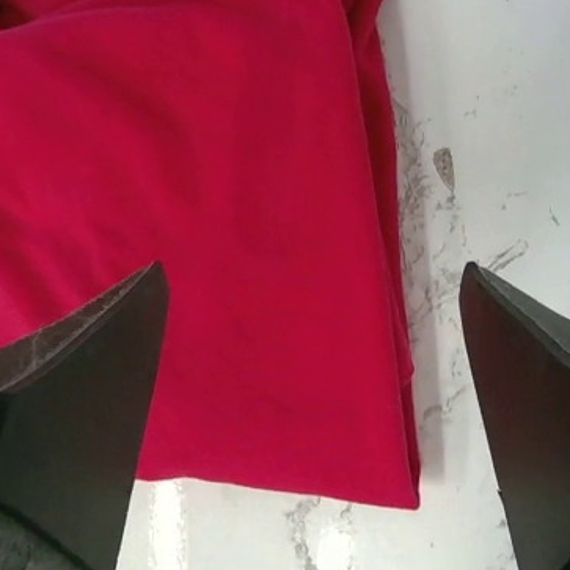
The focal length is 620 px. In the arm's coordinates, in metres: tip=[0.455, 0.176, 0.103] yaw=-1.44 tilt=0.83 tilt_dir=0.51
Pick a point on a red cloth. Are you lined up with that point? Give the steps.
Red cloth: pixel (182, 110)
Going straight down, the gripper lands at: (393, 234)
Offset right in the picture ≈ -0.079 m
Offset up in the picture ≈ 0.045 m
Picture right, in the arm's axes = (cos(yaw), sin(yaw)) = (cos(-1.44), sin(-1.44)) = (0.130, -0.991)
Picture up, in the arm's axes = (-sin(yaw), cos(yaw)) = (0.991, 0.130)
Move = offset right * picture right + offset up * picture up = -0.079 * (0.130, -0.991) + 0.045 * (0.991, 0.130) = (0.034, 0.084) m
Goal = tip + move = (0.455, 0.176) + (0.034, 0.084) = (0.489, 0.260) m
Distance to move = sqrt(0.034^2 + 0.084^2) = 0.091 m
Lined up (within 0.02 m)? 0.091 >= 0.02, so no
